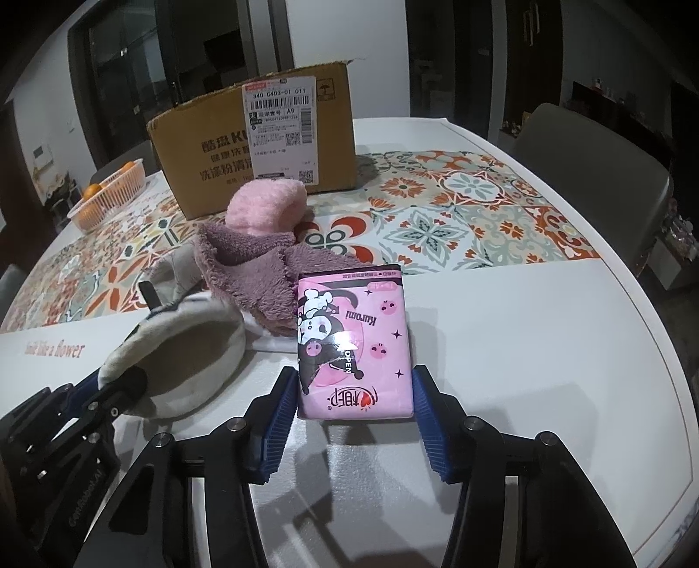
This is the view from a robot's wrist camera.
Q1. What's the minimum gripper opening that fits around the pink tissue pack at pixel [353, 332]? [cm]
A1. Approximately 4.9 cm.

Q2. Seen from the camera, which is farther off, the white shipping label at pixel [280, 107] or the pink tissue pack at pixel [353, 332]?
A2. That's the white shipping label.

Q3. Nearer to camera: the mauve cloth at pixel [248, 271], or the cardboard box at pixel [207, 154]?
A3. The mauve cloth.

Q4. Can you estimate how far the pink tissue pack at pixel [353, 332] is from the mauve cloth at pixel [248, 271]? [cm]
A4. The distance is about 7.3 cm.

